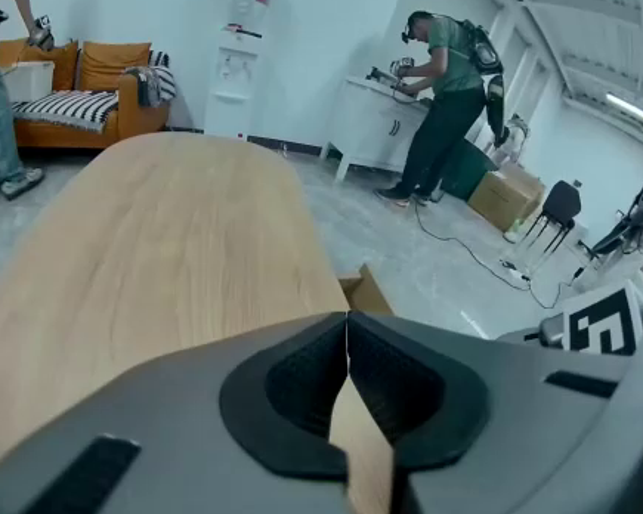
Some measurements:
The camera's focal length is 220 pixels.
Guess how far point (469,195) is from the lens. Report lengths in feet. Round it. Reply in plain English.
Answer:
Roughly 7 feet from the viewpoint.
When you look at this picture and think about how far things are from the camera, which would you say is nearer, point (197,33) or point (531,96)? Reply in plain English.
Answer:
That would be point (197,33).
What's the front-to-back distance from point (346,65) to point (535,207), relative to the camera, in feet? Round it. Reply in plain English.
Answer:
Point (535,207) sits 2 feet further back.
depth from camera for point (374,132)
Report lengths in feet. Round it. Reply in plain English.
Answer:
I'd estimate 5 feet.
